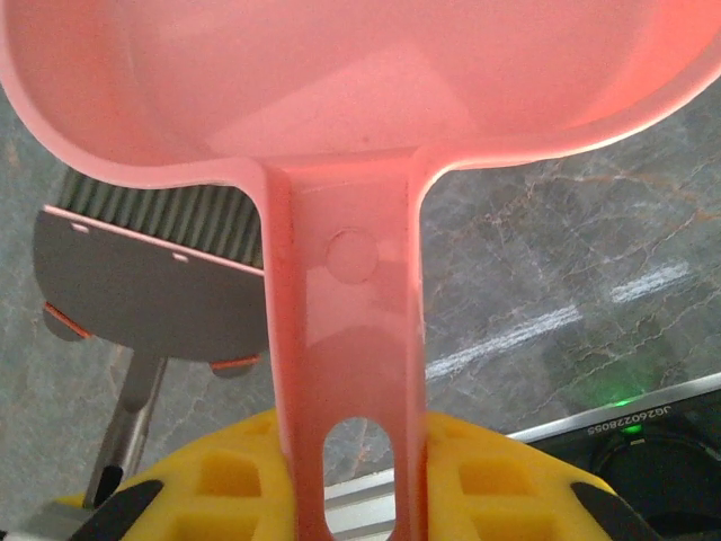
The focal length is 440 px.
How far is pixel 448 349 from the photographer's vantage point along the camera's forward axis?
275 mm

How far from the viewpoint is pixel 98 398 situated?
40.8cm

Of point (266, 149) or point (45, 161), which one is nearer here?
point (266, 149)

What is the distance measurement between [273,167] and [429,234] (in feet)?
0.653

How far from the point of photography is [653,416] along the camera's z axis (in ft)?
0.787

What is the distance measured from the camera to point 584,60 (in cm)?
9.7

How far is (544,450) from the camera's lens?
0.873 ft

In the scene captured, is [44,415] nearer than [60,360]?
No

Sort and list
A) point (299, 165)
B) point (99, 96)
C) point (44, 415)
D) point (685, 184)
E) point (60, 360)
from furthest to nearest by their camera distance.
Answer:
point (44, 415)
point (60, 360)
point (685, 184)
point (99, 96)
point (299, 165)

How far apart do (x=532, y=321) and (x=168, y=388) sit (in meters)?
0.297

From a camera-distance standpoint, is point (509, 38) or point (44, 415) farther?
point (44, 415)

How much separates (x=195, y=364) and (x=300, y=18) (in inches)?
12.19

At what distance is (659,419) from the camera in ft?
0.779

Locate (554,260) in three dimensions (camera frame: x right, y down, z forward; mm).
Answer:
(104, -3, 240)

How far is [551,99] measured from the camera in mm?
99

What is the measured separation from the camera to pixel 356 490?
0.330 meters

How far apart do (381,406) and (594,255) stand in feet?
0.652

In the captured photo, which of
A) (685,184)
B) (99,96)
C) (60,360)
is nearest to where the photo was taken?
(99,96)

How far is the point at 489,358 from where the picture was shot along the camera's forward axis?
26.7 cm

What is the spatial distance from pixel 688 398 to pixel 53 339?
497 mm

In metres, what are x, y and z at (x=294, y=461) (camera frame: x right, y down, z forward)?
(-0.012, 0.033, 0.073)

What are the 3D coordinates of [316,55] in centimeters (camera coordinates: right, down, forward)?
(-1.2, -5.0, 10.3)
